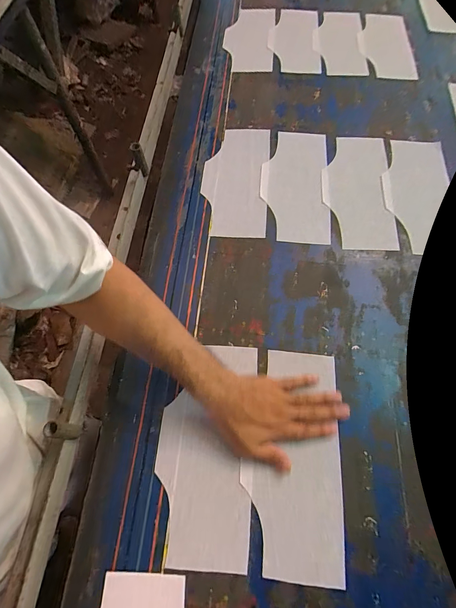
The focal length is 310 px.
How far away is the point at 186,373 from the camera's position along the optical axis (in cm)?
39.0

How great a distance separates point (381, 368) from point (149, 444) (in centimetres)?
36.7

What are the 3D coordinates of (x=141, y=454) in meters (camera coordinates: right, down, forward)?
(-0.124, 0.216, 0.445)

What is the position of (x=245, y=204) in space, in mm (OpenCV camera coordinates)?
(35, -196, 607)

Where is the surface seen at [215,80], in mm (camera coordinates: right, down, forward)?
(-30, -535, 742)

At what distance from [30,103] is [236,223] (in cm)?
155.1

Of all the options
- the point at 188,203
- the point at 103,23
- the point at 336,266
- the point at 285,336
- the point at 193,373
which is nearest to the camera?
the point at 193,373

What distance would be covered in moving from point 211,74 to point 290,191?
0.428 metres

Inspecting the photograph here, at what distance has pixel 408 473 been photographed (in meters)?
0.419

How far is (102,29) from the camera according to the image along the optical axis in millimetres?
2117

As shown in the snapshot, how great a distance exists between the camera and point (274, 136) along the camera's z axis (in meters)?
0.672

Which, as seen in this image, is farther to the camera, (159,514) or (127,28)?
(127,28)

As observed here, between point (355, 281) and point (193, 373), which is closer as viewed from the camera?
point (193, 373)

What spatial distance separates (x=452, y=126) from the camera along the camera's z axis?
693 millimetres

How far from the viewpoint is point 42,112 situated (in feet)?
4.950

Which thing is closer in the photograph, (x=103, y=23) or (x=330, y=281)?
(x=330, y=281)

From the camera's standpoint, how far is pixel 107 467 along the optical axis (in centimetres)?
44.6

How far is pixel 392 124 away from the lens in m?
0.713

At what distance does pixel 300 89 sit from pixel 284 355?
664 mm

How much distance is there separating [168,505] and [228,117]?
0.798 meters

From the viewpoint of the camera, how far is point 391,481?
16.41 inches

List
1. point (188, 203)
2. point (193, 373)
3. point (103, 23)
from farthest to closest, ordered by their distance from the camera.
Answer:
point (103, 23), point (188, 203), point (193, 373)

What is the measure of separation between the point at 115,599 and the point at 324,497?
284 millimetres
